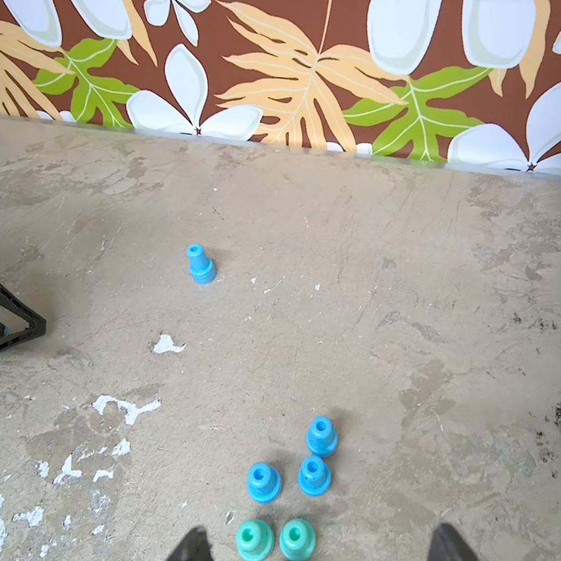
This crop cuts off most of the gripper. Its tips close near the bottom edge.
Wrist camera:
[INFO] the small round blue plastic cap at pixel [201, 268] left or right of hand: Left.
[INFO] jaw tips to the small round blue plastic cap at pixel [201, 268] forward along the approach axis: 33.5cm.
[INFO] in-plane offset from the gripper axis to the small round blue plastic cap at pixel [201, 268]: Left 12.7cm, then down 5.0cm.
